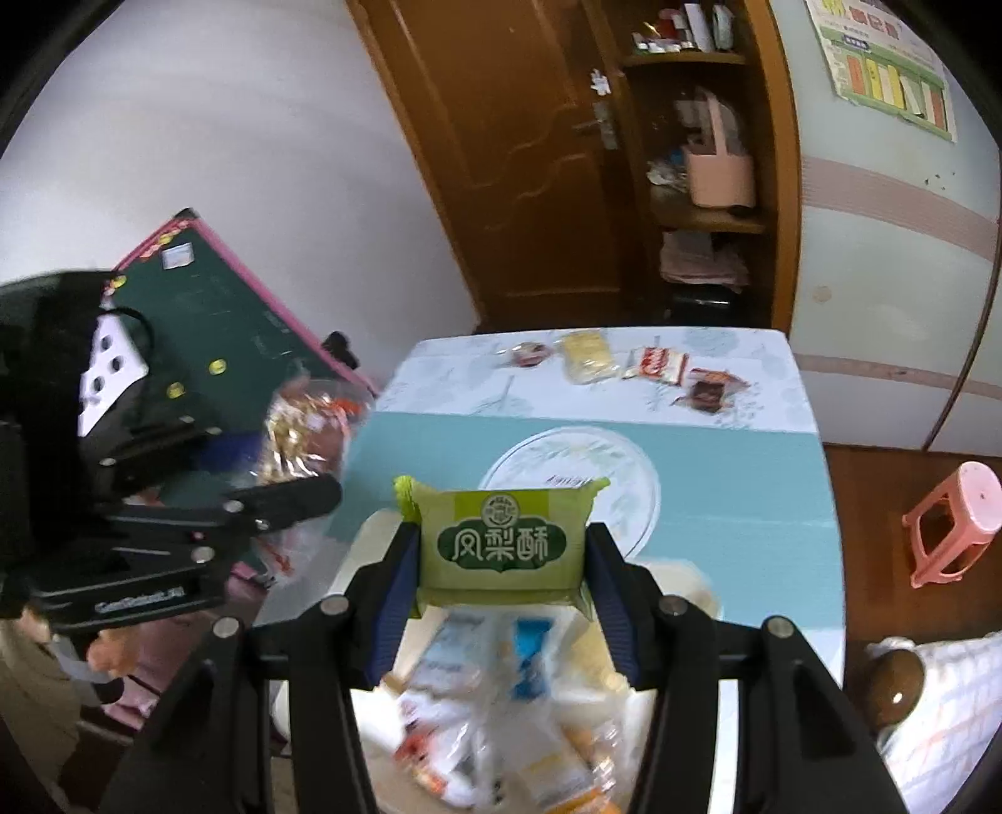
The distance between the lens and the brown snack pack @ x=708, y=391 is 41.7 cm.
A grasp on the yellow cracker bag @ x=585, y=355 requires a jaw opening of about 6.6 cm.
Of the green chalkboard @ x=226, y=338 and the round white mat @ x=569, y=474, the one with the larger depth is the green chalkboard.
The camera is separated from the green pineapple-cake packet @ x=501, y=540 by 10.9 cm.
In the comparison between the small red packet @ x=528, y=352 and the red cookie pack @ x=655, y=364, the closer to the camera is the red cookie pack.
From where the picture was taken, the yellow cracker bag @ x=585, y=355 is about 50.7 cm away.
